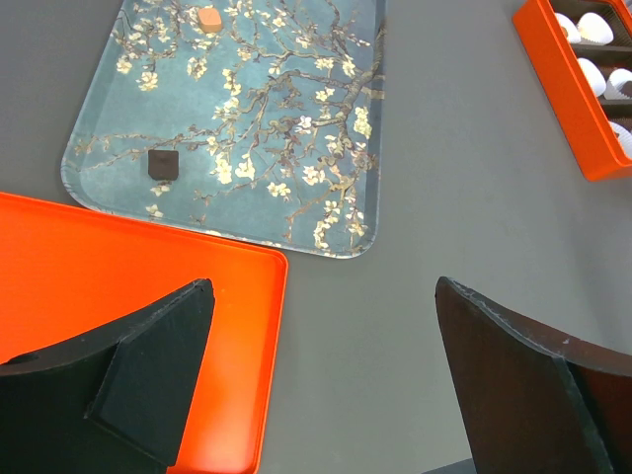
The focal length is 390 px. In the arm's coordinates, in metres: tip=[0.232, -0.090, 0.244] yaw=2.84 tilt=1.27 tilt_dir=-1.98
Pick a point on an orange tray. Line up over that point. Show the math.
Orange tray: pixel (86, 267)
Where the gripper would land: (248, 347)
Gap right in the picture: about -0.145 m
Gap up in the picture: about 0.061 m
Picture right, in the arm's axes = (cos(yaw), sin(yaw)) = (cos(2.84), sin(2.84)) = (-0.955, 0.297)
Picture up, in the arm's axes = (-sin(yaw), cos(yaw)) = (-0.297, -0.955)
Move = gap right * picture right + gap up * picture up = -0.145 * (-0.955, 0.297) + 0.061 * (-0.297, -0.955) = (0.120, -0.101) m
Target = tip + move = (0.232, -0.090) + (0.120, -0.101) = (0.352, -0.191) m
Distance to move = sqrt(0.120^2 + (-0.101)^2) = 0.157 m
Already lined up (within 0.02 m)? 0.157 >= 0.02, so no
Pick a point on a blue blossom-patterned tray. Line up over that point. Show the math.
Blue blossom-patterned tray: pixel (267, 104)
Where the gripper would land: (248, 347)
Gap right in the picture: about 0.000 m
Gap up in the picture: about 0.265 m
Picture right, in the arm's axes = (cos(yaw), sin(yaw)) = (cos(2.84), sin(2.84)) = (-0.955, 0.297)
Picture up, in the arm's axes = (-sin(yaw), cos(yaw)) = (-0.297, -0.955)
Move = gap right * picture right + gap up * picture up = 0.000 * (-0.955, 0.297) + 0.265 * (-0.297, -0.955) = (-0.079, -0.253) m
Target = tip + move = (0.232, -0.090) + (-0.079, -0.253) = (0.153, -0.343) m
Distance to move = sqrt((-0.079)^2 + (-0.253)^2) = 0.265 m
Already lined up (within 0.02 m)? 0.265 >= 0.02, so no
